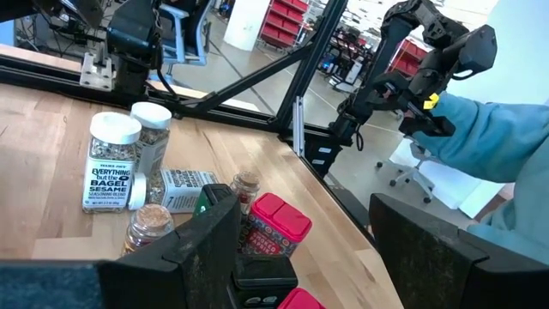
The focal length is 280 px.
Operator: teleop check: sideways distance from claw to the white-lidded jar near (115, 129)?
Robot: left: 16.9 cm
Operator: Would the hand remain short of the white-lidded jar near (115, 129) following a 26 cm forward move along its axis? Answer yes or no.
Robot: no
